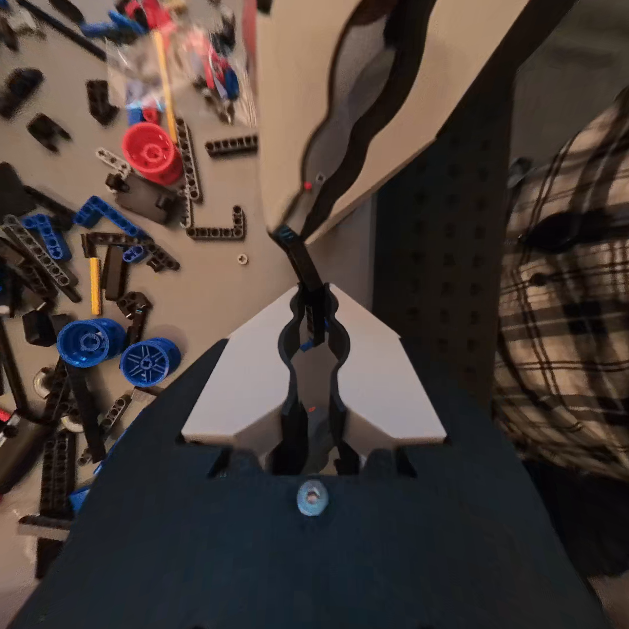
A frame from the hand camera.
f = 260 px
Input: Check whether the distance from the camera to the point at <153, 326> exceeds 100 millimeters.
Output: yes
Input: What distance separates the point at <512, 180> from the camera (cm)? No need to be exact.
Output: 32 centimeters
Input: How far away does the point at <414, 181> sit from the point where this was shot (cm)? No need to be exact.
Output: 19 centimeters
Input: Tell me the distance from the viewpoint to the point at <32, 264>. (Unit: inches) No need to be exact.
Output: 7 inches
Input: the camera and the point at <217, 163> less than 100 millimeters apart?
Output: no
